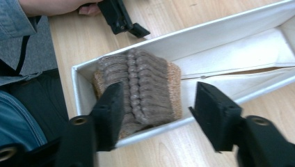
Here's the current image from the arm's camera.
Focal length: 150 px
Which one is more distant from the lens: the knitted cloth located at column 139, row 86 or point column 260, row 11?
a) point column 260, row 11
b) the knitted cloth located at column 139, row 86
a
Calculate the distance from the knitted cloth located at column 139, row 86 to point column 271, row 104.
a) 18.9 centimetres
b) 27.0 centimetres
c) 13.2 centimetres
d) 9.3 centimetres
b
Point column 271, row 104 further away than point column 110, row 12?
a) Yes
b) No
a
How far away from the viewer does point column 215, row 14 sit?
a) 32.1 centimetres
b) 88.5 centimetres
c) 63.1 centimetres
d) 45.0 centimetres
a
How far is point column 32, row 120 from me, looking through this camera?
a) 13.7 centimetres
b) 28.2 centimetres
b
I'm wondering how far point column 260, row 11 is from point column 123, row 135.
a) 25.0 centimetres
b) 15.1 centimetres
a
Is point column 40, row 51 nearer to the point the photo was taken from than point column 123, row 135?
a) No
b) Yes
a
